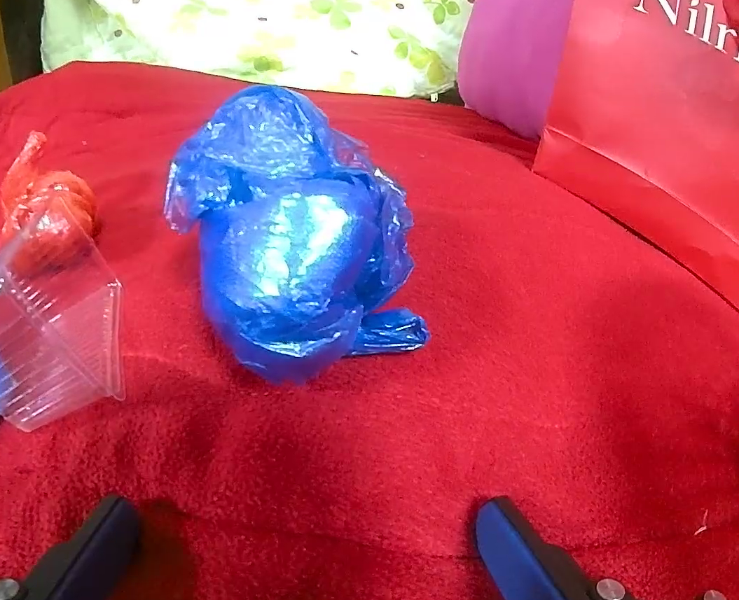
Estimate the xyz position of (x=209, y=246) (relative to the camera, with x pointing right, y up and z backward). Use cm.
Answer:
(-4.6, 1.7, -11.9)

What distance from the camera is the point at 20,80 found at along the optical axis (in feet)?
2.15

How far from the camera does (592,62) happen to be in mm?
247

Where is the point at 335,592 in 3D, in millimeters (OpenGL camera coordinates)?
(-6, -70, -86)

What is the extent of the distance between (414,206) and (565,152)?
5.64 inches

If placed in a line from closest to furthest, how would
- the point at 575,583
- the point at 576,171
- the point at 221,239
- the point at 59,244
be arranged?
1. the point at 575,583
2. the point at 221,239
3. the point at 59,244
4. the point at 576,171

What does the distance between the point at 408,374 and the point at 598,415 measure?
0.07 metres

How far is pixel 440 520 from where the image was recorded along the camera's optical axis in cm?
10.5

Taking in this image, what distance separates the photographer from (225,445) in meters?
0.12

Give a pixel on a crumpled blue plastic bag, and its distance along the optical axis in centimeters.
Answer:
(295, 239), 10.8 centimeters

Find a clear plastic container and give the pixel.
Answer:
(42, 337)

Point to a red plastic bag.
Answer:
(50, 210)

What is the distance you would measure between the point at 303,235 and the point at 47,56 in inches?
43.81

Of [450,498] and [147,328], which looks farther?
[147,328]

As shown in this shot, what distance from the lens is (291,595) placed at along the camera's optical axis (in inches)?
3.29

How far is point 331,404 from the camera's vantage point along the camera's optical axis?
0.13 meters

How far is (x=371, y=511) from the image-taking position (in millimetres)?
105

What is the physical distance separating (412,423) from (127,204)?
0.23 meters

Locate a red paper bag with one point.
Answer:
[716, 113]

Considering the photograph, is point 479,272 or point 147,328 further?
point 479,272

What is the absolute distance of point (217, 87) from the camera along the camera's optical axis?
21.16 inches
